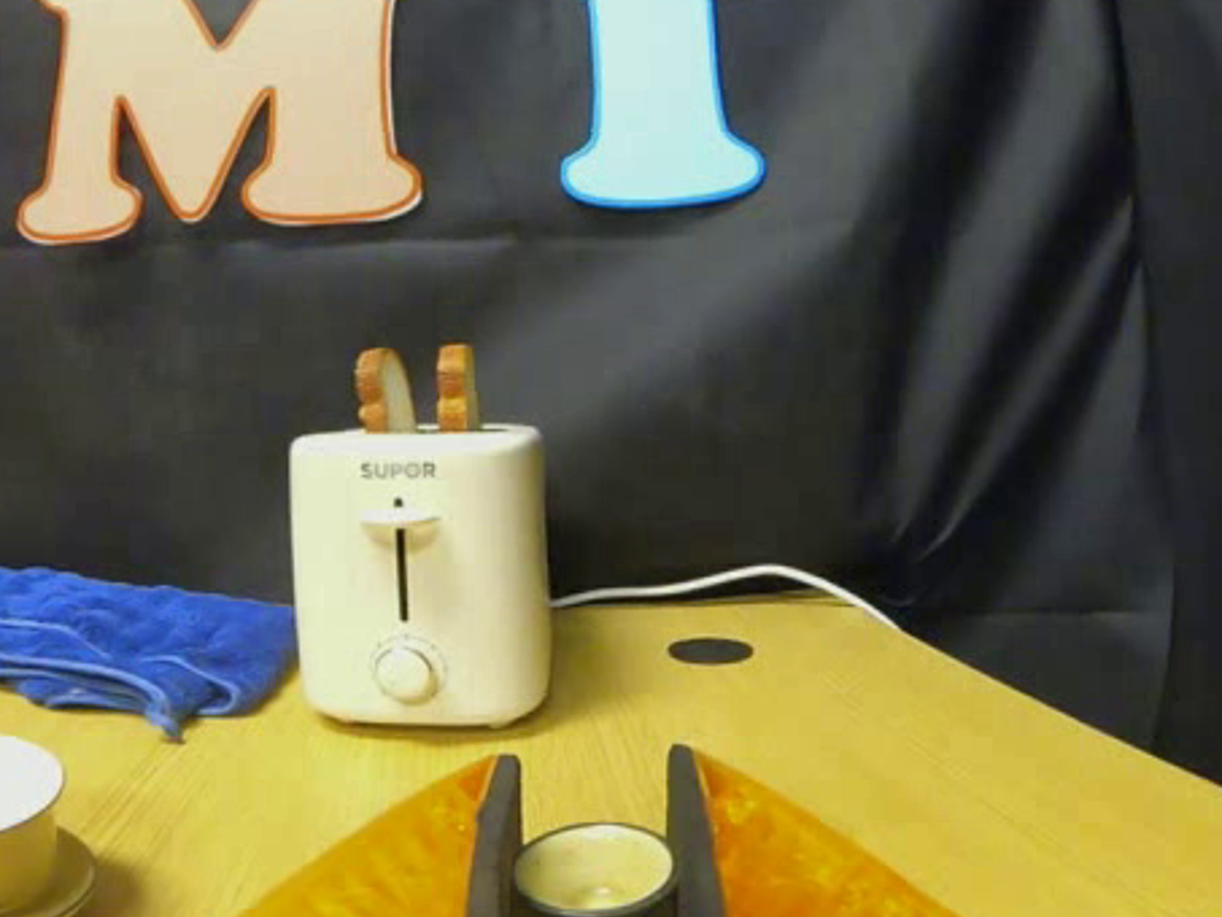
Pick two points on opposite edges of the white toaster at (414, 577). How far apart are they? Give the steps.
True size ≈ 13.4 cm
Opposite edges: (295, 582), (546, 573)
Size in pixels = √((546 − 295)² + (582 − 573)²) = 251 px
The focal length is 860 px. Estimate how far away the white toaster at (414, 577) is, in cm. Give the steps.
Distance from the camera = focal length × true size / size in pixels = 860 × 13.4 / 251 = 45.9 cm
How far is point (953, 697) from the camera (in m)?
0.442
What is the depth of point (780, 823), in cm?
11.1
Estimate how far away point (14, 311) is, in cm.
70.6
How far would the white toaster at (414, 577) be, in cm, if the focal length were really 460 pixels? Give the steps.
Distance from the camera = focal length × true size / size in pixels = 460 × 13.4 / 251 = 24.6 cm
